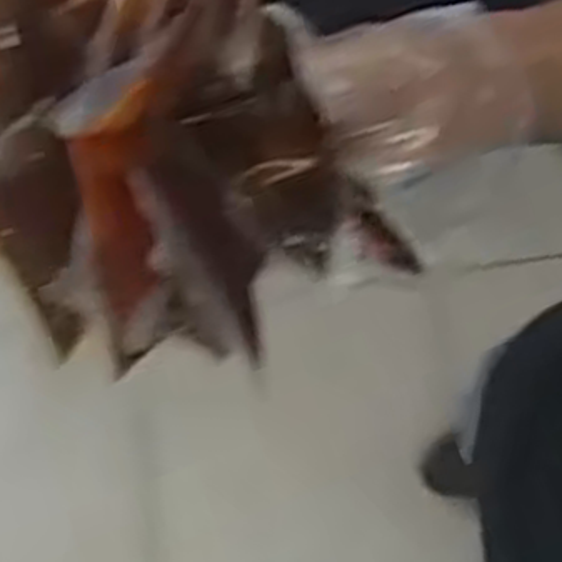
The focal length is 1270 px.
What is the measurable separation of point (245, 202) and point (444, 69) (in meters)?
0.106

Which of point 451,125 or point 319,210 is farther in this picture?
point 451,125

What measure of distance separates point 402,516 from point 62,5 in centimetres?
122.2

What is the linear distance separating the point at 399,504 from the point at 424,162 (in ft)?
3.654

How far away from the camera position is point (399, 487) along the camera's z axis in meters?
1.566

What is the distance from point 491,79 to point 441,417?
44.00 inches

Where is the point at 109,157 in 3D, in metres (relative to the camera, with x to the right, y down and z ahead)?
(-0.049, -0.035, 0.362)

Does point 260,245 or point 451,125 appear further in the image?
point 451,125

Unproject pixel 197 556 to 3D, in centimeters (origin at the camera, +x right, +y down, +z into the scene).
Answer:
(-10.1, 33.3, 155.9)

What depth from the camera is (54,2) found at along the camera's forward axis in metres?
0.412

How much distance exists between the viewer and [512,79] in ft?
1.620

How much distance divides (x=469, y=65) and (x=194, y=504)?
1.168m

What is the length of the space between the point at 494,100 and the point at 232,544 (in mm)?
1147

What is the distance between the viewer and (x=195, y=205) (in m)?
0.390

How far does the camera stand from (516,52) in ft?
1.623

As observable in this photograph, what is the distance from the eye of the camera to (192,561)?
1.558m

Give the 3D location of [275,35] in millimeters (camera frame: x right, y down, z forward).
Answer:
(-2, -84, 430)

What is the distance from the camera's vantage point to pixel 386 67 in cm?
48.2

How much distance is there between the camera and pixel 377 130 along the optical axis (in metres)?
0.484

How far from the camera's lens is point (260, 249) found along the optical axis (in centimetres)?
43.9
